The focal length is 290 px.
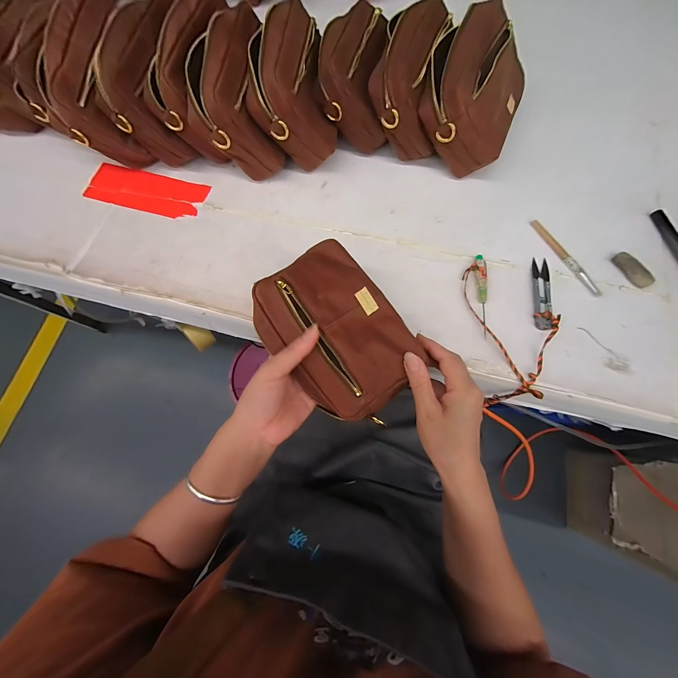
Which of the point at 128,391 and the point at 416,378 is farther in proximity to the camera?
the point at 128,391

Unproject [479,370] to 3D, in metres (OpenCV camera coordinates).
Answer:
(0.166, 0.038, 0.340)

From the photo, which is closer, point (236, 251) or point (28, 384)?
point (236, 251)

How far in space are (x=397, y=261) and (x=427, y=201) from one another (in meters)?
0.108

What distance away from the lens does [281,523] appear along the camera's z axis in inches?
11.27

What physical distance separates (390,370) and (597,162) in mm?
478

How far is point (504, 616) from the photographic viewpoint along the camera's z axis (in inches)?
10.48

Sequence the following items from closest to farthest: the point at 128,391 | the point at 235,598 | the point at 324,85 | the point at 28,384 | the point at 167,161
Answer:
the point at 235,598 → the point at 324,85 → the point at 167,161 → the point at 28,384 → the point at 128,391

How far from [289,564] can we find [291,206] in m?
0.432

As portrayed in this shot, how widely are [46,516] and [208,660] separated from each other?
5.581 feet

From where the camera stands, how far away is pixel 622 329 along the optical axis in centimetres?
36.1

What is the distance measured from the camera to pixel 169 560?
278 mm

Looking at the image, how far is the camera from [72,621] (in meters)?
0.199

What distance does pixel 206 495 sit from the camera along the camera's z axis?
0.275 m

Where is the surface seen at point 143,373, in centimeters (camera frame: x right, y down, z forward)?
(-101.0, 18.1, 148.4)

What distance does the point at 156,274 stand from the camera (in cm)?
39.8

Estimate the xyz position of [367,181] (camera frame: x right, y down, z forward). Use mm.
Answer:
(43, -235, 430)

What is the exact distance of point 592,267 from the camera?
1.284ft

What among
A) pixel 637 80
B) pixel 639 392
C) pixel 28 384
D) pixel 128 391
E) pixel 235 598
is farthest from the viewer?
pixel 128 391

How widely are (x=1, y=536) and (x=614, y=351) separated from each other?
2041 mm

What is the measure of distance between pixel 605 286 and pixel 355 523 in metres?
0.434

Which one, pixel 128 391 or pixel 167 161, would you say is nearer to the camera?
pixel 167 161

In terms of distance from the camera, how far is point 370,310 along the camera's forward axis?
307 millimetres
